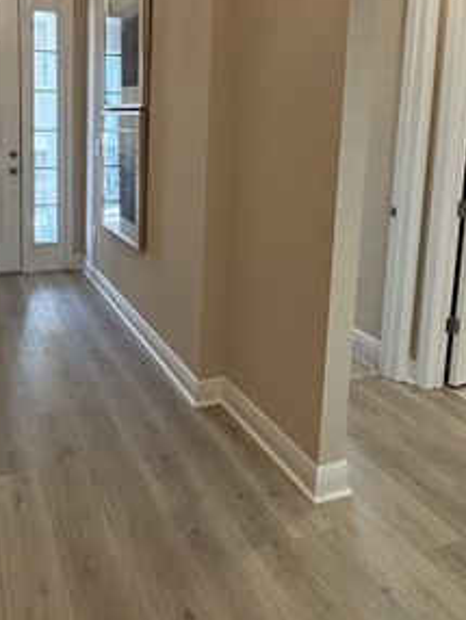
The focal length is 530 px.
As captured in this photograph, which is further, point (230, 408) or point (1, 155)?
point (1, 155)

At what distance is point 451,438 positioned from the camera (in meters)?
2.62

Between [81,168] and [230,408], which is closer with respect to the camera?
[230,408]

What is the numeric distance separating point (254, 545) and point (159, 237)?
1489 millimetres

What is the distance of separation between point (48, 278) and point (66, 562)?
9.10 ft

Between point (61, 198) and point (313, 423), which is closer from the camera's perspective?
point (313, 423)

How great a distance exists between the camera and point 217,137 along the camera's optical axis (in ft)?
7.43

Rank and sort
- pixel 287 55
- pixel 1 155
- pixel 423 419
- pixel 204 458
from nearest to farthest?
pixel 287 55
pixel 204 458
pixel 423 419
pixel 1 155

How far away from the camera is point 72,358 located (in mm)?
2940

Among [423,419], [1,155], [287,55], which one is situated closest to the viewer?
[287,55]

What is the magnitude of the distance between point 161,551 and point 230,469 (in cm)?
49

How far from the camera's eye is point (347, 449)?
8.05 feet

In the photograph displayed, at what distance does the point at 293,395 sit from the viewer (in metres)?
2.21

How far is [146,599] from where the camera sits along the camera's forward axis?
5.55 feet

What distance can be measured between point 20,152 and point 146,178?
5.52 ft

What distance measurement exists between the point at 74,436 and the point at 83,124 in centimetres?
270

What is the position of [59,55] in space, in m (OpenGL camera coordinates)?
(-1.37, 2.02, -3.76)

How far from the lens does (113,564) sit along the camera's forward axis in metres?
1.78

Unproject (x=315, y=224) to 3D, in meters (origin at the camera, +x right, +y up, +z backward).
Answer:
(0.28, 0.32, -1.93)

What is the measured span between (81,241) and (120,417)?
2.31m

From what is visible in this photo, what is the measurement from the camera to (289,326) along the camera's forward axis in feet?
7.11

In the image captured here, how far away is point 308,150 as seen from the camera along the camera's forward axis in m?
1.89

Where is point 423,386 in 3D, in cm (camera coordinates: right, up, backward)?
(91, -32, -301)
